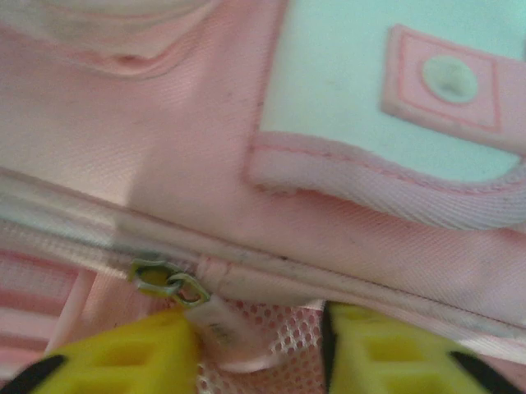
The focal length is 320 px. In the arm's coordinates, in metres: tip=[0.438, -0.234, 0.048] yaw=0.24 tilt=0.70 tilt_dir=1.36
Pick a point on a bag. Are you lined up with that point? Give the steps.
Bag: at (189, 163)
Going straight down, the gripper lands at: (263, 317)
Gap right in the image ~ -0.025 m
Gap up in the image ~ 0.038 m
Image right, in the arm's axes = (cos(yaw), sin(yaw)) = (cos(0.24), sin(0.24)) = (0.971, 0.238)
Image up, in the arm's axes = (-sin(yaw), cos(yaw)) = (-0.238, 0.971)
Move = gap right * image right + gap up * image up = -0.025 * (0.971, 0.238) + 0.038 * (-0.238, 0.971) = (-0.033, 0.031) m
Target = tip + move = (0.438, -0.234) + (-0.033, 0.031) = (0.405, -0.203) m
Length of the move = sqrt((-0.033)**2 + 0.031**2) = 0.045 m
Lined up (within 0.02 m)? 0.045 >= 0.02, so no
